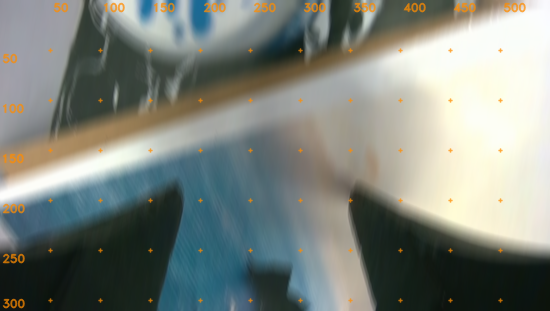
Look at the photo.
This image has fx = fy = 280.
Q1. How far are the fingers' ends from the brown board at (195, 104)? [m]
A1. 0.062 m

